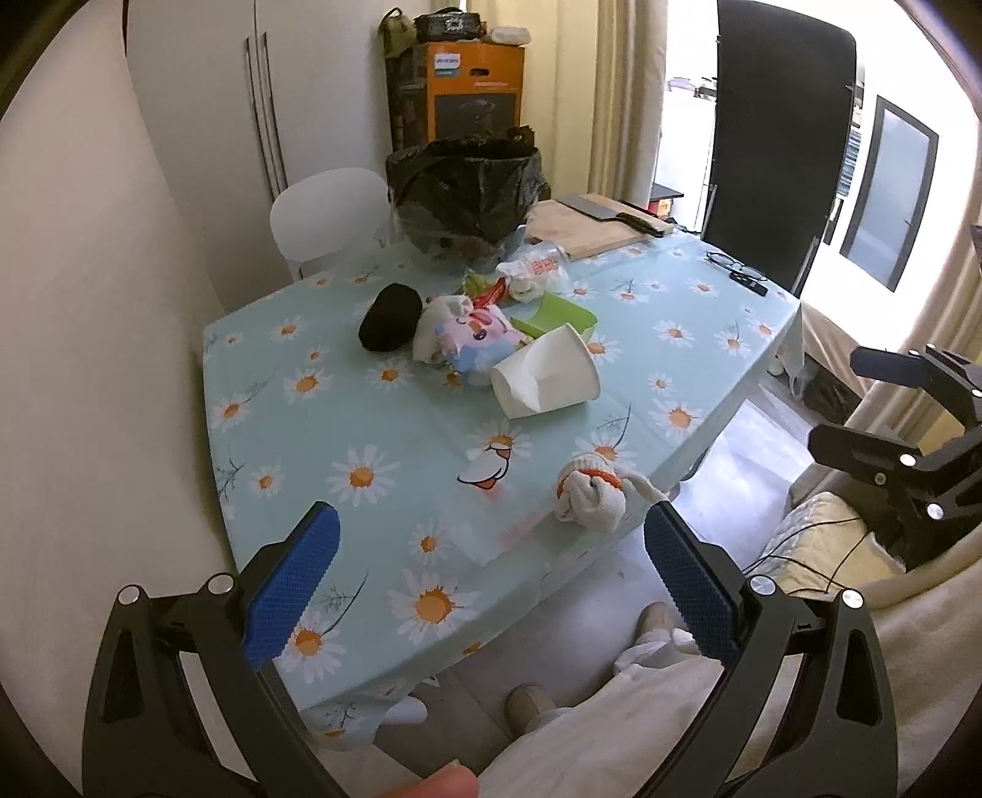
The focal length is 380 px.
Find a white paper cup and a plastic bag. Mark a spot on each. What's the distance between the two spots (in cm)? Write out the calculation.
White paper cup: pixel (550, 375), depth ≈ 35.2 cm
Plastic bag: pixel (465, 195), depth ≈ 44.5 cm
Difference across the image ≈ 26.0 cm
Depth difference = 44.5 - 35.2 = 9.3 cm
Total distance = sqrt(difference across the image^2 + depth difference^2) = sqrt(26.0^2 + 9.3^2) = 27.6 cm
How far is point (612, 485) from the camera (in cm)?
27.0
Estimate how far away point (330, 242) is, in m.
1.084
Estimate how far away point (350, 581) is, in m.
0.259
